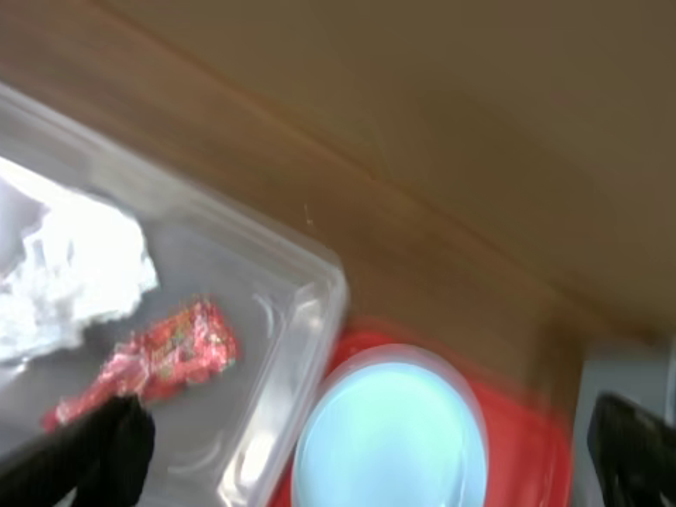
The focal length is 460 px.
Guess how far the point at column 121, row 72 is from the lens.
Options: 0.206 m | 0.409 m
Answer: 0.409 m
How far does the camera sit from the point at column 337, row 245?
Options: 1.527 m | 1.006 m | 0.663 m | 0.437 m
Answer: 0.437 m
Tell me whether the point at column 635, row 110 is closer to the camera than the point at column 483, row 155.
Options: No | Yes
Answer: Yes
Estimate the real-world distance between the point at column 635, row 110 and the point at column 285, row 23.
Options: 0.267 m | 0.134 m
Answer: 0.267 m
Please report the distance between the lens and the point at column 285, row 23.
Options: 0.193 m | 0.357 m
Answer: 0.357 m
depth of the point at column 675, row 185
Options: 0.572 m | 0.128 m | 0.211 m | 0.347 m
Answer: 0.347 m
From this vantage point, how far off is the point at column 33, row 48?
Options: 0.387 m | 1.602 m | 3.256 m | 0.788 m
Answer: 0.387 m
